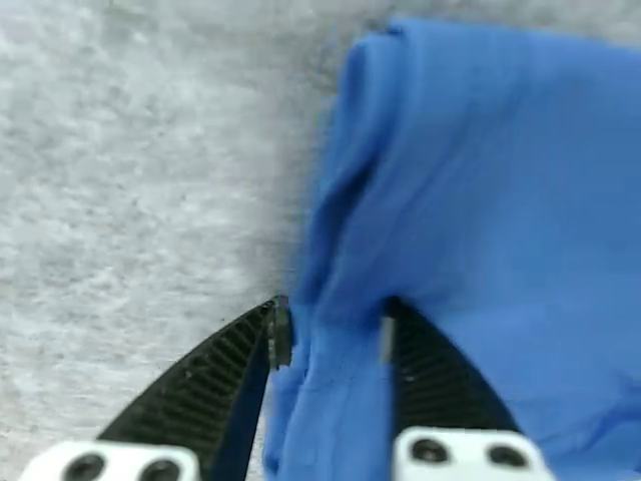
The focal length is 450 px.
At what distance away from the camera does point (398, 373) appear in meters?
0.094

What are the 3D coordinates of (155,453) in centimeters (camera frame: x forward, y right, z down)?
(7.2, -2.4, 3.4)

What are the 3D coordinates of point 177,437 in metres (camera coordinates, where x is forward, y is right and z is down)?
(0.080, -0.023, 0.035)

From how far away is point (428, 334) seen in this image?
4.22 inches

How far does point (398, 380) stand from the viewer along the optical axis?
0.302ft

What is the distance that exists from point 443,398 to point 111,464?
5.9cm

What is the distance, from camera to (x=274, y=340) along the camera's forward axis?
113 millimetres

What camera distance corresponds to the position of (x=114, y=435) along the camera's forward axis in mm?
80

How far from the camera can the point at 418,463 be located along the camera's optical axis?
0.072 metres

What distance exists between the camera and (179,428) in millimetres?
82

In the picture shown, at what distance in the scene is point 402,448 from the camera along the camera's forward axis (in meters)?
0.073

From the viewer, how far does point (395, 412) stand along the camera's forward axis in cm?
8.4

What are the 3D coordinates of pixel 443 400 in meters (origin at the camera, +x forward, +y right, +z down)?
(0.087, 0.025, 0.031)
